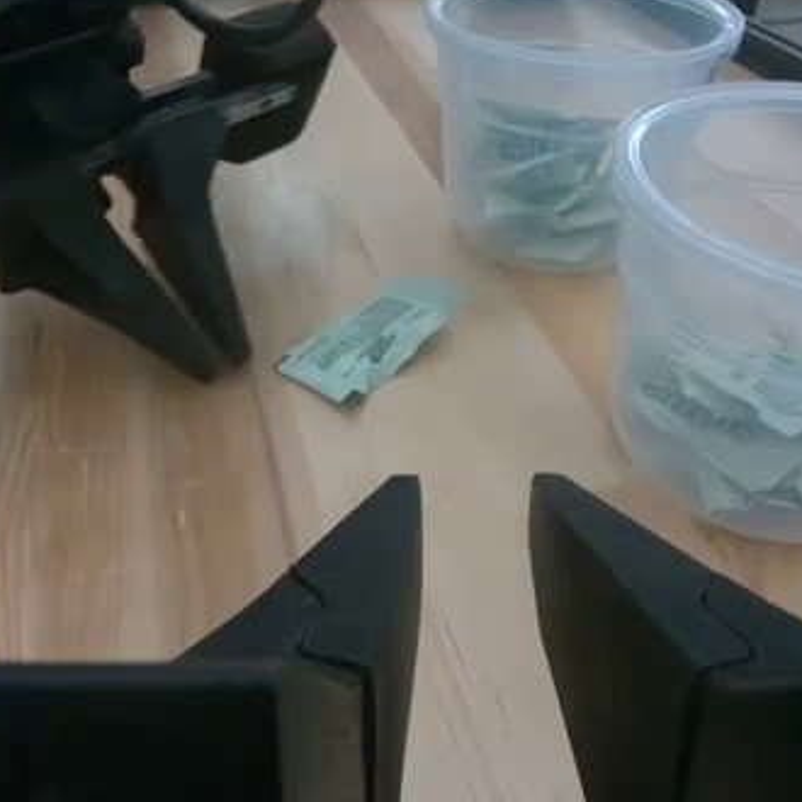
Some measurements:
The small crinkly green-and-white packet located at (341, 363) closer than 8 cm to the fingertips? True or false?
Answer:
false
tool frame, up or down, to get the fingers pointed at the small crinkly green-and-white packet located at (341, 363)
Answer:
down
